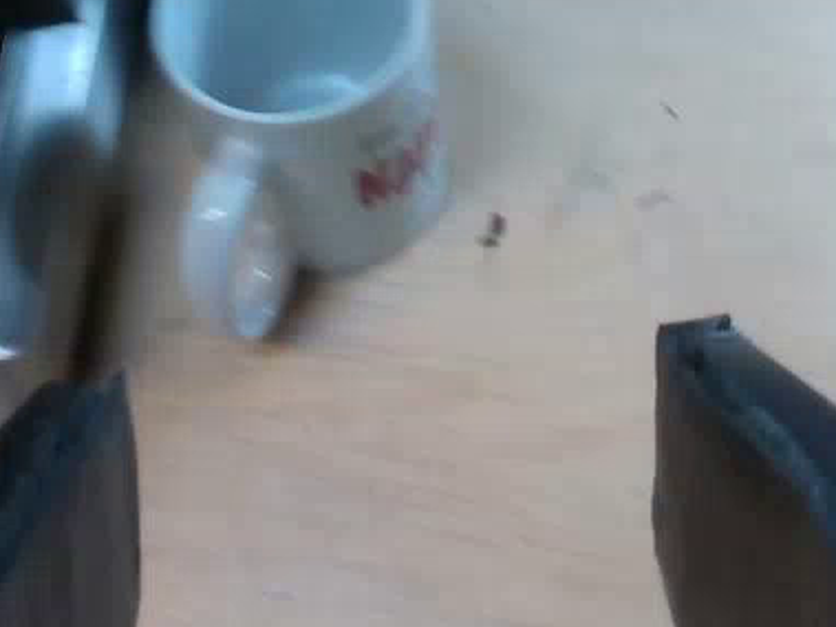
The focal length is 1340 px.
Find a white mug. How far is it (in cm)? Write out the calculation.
Pixel: (292, 14)
Edge pixels: (194, 130), (435, 99)
Span in the image = sqrt((435 - 194)^2 + (130 - 99)^2) = 243 px
Actual span: about 7.5 cm
Distance from the camera = focal length * actual span / span in the image = 1340 * 7.5 / 243 = 41.4 cm
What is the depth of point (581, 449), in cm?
41.9
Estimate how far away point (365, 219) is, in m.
0.43
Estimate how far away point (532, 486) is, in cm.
41.5
